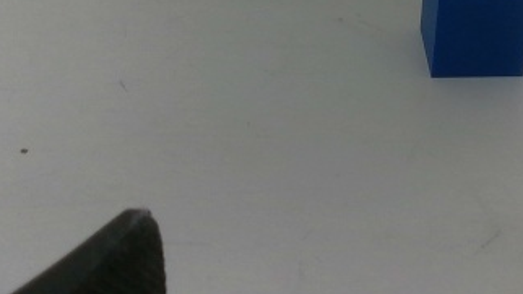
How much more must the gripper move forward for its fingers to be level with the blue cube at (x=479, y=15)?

Counting only the direction the gripper points, the blue cube at (x=479, y=15) is ahead of the jaw tips by 26.3 cm.

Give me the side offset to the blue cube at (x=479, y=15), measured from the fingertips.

Centering the tool tip on the blue cube at (x=479, y=15) calls for a sideways translation of 6.2 cm to the right.

